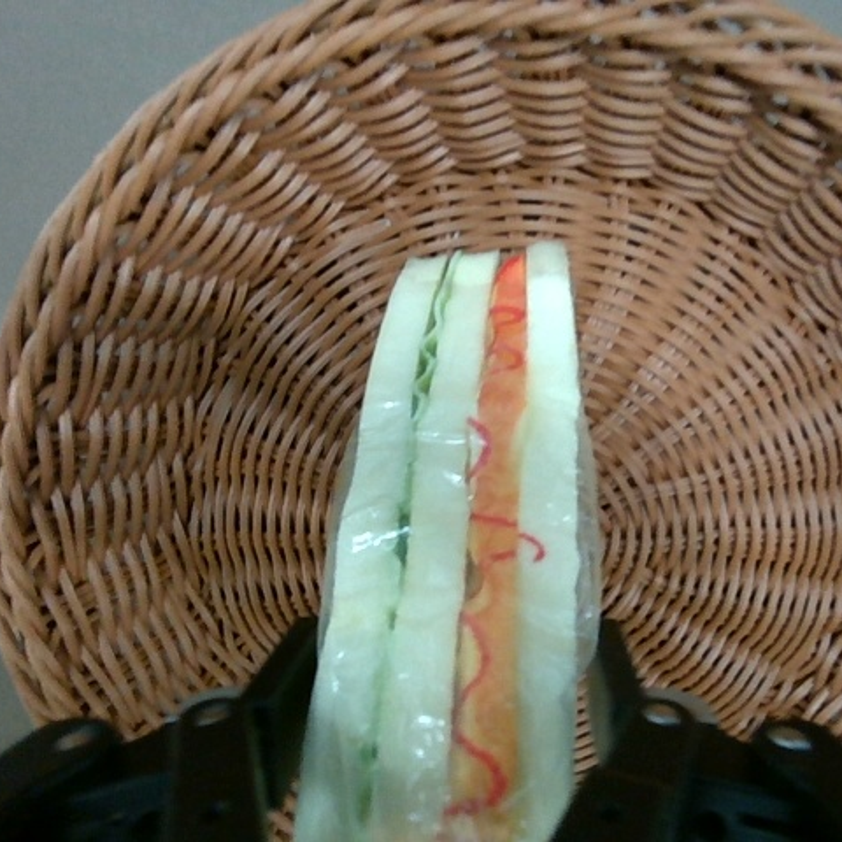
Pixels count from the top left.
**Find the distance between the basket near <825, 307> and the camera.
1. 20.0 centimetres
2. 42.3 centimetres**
1

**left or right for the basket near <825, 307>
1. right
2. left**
1

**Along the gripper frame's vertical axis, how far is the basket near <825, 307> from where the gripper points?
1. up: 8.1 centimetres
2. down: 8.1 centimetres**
1

